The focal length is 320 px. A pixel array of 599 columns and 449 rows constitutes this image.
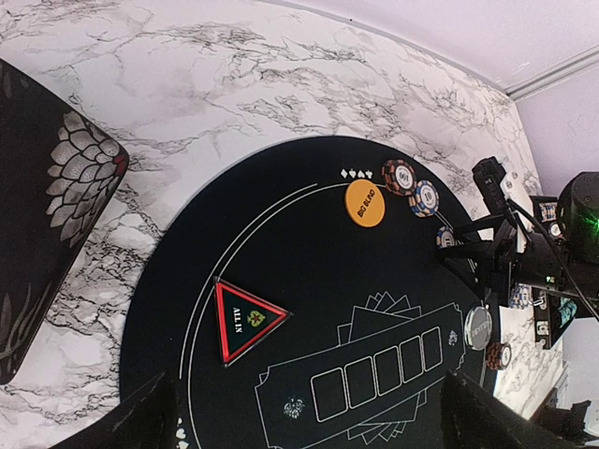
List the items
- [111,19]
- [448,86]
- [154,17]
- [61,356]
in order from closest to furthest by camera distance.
[61,356] < [111,19] < [154,17] < [448,86]

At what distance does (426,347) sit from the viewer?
32.1cm

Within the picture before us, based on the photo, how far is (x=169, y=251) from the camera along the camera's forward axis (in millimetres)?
218

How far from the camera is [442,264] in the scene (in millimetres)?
352

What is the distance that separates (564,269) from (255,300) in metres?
0.286

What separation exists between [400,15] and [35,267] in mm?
538

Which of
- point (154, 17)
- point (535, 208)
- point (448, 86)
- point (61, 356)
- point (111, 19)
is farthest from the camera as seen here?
point (535, 208)

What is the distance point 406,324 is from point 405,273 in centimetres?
5.4

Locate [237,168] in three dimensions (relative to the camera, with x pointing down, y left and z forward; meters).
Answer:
(-0.051, 0.057, 0.255)

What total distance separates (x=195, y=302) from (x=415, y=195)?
254mm

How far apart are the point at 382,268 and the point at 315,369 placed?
11.8 cm

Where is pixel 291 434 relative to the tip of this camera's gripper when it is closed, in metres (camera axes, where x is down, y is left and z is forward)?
(0.121, 0.013, 0.139)

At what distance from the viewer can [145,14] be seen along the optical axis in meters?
0.236

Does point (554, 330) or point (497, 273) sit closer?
point (497, 273)

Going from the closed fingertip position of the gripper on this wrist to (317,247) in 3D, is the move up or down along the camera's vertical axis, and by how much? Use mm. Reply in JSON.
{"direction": "up", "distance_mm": 38}

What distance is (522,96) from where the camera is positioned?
0.638 meters

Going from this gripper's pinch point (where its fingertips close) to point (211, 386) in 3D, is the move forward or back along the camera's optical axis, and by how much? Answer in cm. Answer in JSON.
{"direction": "forward", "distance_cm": 11.9}

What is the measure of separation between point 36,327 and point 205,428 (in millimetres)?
143

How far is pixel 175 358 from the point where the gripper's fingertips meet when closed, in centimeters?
15.2

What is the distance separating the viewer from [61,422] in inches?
6.01

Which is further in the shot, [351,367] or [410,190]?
[410,190]

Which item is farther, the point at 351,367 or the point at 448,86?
the point at 448,86

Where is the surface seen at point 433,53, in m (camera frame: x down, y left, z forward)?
(-0.319, -0.231, 0.477)

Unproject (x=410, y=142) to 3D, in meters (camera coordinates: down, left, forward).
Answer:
(-0.111, -0.132, 0.374)

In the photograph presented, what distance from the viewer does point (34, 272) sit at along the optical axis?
158mm

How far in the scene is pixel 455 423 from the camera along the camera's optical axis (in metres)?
0.080

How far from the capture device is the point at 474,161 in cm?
44.9
